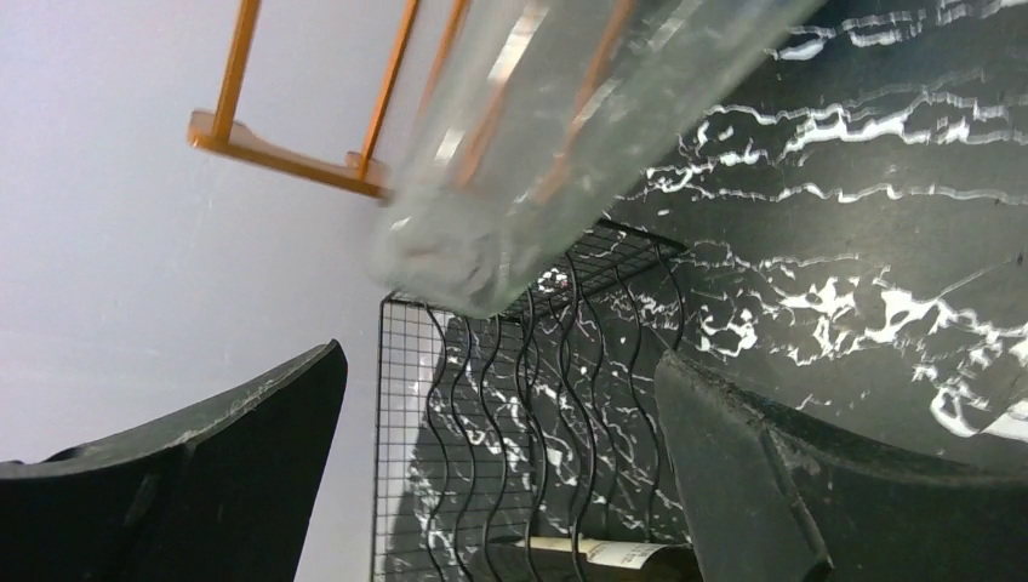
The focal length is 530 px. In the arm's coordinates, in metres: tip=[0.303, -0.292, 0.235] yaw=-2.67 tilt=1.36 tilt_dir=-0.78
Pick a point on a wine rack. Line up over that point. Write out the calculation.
Wine rack: pixel (467, 485)
Where the gripper would land: (854, 405)
Error right in the picture ≈ -0.385 m
Error up in the picture ≈ -0.049 m
Picture right, in the arm's axes = (cos(yaw), sin(yaw)) = (cos(-2.67), sin(-2.67)) = (-0.891, -0.454)
Picture up, in the arm's axes = (-sin(yaw), cos(yaw)) = (0.454, -0.891)
Move = error right × picture right + error up × picture up = -0.385 × (-0.891, -0.454) + (-0.049) × (0.454, -0.891) = (0.321, 0.218) m
Target = tip + move = (0.303, -0.292) + (0.321, 0.218) = (0.624, -0.074) m
Distance to move = √(0.321² + 0.218²) = 0.388 m
Already lined up (within 0.02 m)? 0.388 ≥ 0.02, so no
